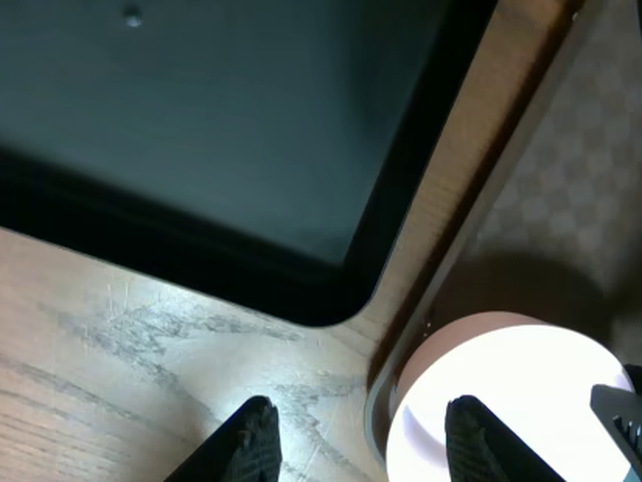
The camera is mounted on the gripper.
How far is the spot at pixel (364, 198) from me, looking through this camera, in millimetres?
The depth is 243 millimetres.
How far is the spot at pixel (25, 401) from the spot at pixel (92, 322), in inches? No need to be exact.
Roughly 2 inches in a straight line.
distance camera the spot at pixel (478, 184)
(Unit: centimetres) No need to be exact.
Estimated at 24 centimetres.
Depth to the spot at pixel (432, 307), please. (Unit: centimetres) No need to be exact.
About 26 centimetres.
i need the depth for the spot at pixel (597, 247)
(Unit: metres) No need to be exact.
Estimated at 0.25 metres.
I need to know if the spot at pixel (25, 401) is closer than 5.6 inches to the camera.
No.
